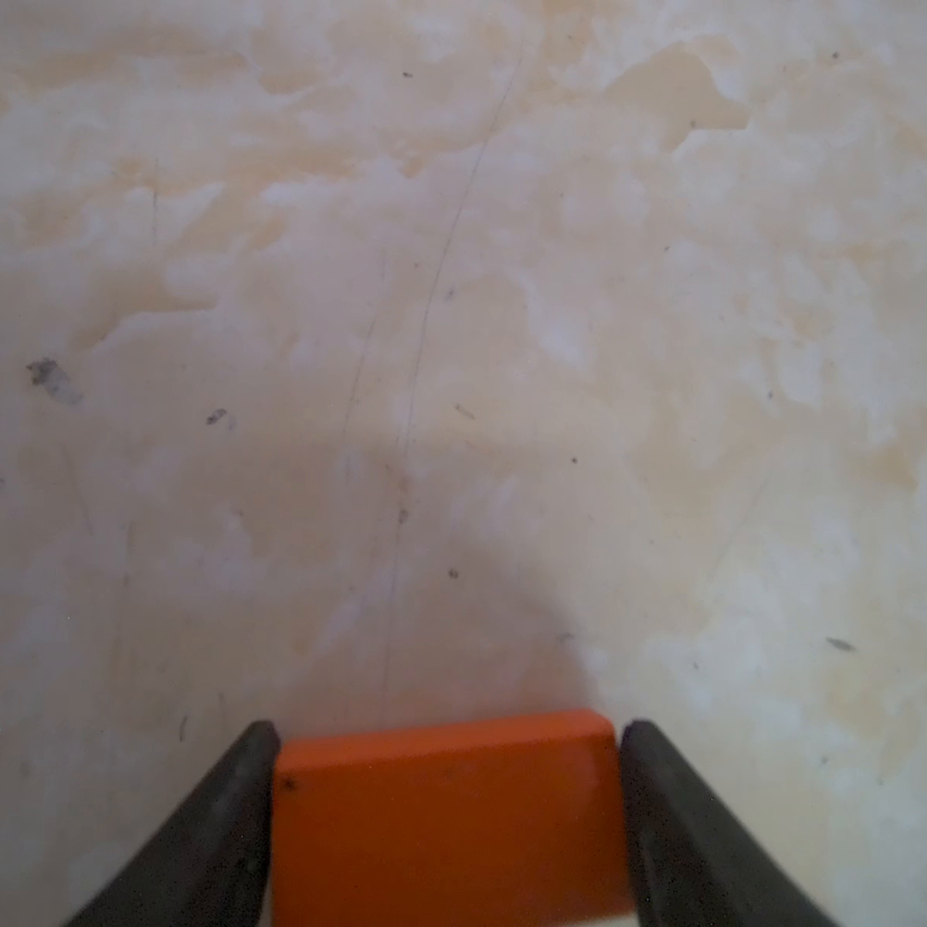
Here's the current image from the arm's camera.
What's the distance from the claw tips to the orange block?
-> 0.010 m
